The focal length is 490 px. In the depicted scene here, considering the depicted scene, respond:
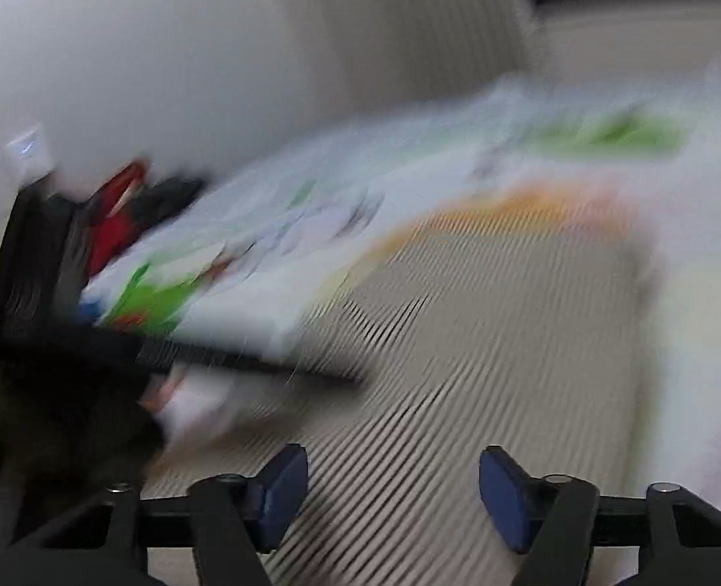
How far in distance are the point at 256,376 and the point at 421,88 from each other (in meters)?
2.426

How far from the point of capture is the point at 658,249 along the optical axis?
1.043ft

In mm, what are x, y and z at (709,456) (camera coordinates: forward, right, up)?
(161, 148, -66)

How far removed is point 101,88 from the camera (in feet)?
4.733

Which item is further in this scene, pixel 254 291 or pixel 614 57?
pixel 614 57

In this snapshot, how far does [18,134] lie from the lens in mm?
1275

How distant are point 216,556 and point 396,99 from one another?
2.462m

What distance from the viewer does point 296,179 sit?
1.054m

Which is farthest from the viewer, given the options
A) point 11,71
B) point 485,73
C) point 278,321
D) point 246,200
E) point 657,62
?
point 485,73

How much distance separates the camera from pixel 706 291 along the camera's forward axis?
0.257 m

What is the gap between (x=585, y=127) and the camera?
2.370 feet

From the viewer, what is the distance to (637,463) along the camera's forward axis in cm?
17.5

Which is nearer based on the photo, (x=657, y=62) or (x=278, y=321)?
(x=278, y=321)

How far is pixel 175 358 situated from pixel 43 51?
1.733 meters

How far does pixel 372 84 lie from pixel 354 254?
1946 millimetres

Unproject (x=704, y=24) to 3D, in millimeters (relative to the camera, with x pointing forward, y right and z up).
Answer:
(1400, 1342, 1131)

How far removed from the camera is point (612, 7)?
165.8cm
